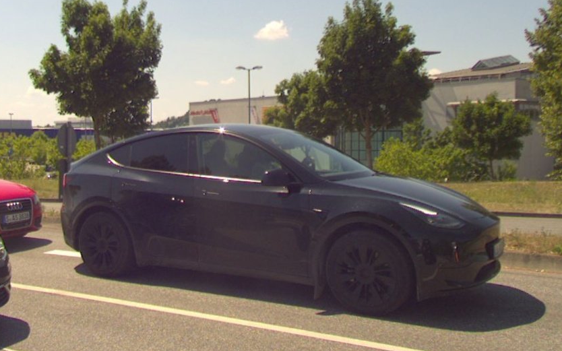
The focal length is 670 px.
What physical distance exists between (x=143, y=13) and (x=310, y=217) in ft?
82.2

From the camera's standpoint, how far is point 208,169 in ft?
22.1

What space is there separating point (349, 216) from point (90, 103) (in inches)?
999

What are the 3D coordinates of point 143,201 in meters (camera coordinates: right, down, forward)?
(-1.42, 0.27, 6.84)

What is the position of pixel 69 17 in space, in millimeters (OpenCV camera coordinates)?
(-9053, -6626, 27731)

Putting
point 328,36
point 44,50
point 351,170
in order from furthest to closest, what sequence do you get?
point 328,36
point 44,50
point 351,170

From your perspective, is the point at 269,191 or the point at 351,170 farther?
the point at 351,170

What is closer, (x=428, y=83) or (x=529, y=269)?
(x=529, y=269)

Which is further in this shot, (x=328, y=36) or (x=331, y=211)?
(x=328, y=36)

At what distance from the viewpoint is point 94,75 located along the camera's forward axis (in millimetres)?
26541

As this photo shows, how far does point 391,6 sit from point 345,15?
83.0 inches

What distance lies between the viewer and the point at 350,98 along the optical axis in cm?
3045

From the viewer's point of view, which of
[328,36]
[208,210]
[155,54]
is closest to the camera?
[208,210]

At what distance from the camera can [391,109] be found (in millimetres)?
30605

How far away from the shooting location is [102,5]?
28.0 metres

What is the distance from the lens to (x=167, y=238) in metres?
6.60

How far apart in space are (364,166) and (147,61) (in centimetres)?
2328

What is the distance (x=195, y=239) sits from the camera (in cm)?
663

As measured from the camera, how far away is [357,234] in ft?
19.3

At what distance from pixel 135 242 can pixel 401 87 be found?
2695 centimetres

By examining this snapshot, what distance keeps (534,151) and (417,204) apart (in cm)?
8447

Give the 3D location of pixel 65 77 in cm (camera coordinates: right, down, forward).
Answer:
(-908, -399, 2722)

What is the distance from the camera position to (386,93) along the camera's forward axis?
3031 cm
